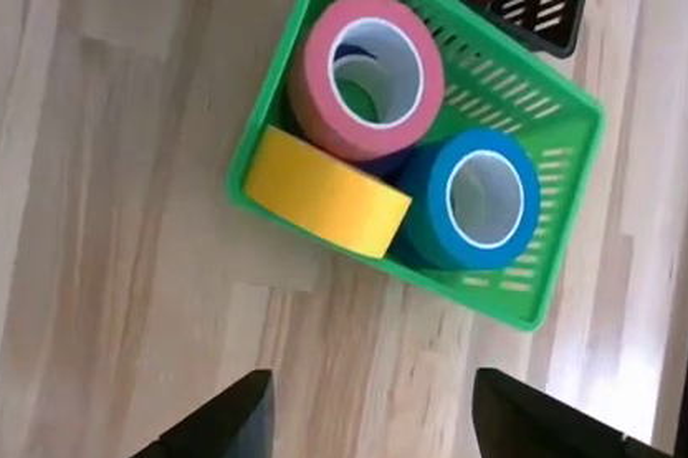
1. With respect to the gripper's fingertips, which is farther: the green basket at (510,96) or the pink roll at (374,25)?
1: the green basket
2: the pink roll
1
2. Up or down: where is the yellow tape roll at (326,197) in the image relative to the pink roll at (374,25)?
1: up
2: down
2
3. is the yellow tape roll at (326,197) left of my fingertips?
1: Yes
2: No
1
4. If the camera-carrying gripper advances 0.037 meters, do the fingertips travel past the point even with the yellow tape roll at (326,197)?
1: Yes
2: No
2
